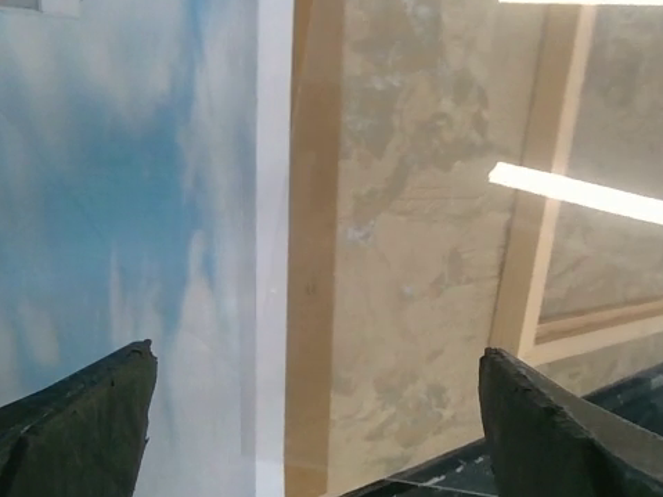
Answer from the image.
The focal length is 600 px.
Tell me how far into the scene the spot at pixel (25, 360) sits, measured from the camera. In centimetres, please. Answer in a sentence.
The estimated depth of the spot at pixel (25, 360) from the camera is 19.5 cm.
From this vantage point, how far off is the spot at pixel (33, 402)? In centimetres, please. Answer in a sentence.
From the lens, the spot at pixel (33, 402) is about 10.1 cm away.
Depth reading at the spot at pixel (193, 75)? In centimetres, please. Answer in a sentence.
From the viewpoint of this photo, the spot at pixel (193, 75) is 20.8 cm away.
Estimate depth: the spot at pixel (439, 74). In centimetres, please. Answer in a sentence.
The camera depth at the spot at pixel (439, 74) is 28.3 cm.
